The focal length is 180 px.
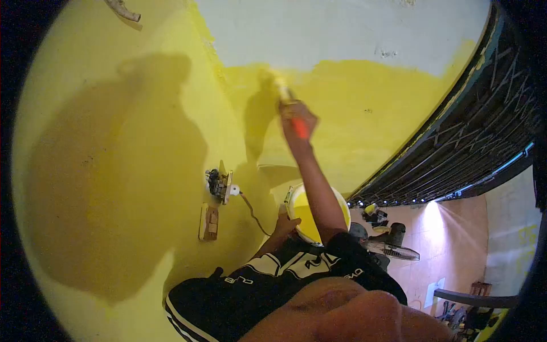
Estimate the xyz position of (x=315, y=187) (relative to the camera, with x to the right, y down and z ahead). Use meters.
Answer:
(0.081, 0.045, 0.393)

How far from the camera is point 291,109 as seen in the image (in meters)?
0.332

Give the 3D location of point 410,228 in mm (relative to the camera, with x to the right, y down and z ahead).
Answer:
(1616, 750, 1613)

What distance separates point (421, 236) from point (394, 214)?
0.557m

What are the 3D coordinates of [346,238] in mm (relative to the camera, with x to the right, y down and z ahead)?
(163, 173, 385)

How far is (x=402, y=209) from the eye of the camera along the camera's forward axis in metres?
1.691

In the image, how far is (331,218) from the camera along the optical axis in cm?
39.0

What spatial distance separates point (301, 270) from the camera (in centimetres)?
33.7

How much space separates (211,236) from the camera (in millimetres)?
348

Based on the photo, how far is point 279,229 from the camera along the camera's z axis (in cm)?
56.1

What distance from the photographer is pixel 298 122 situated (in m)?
0.341

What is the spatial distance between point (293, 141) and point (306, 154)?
0.133 feet

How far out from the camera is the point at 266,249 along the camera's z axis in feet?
1.625

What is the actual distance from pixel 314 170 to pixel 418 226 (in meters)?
2.186

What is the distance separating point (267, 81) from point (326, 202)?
31.1 centimetres

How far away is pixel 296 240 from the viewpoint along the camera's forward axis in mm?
557
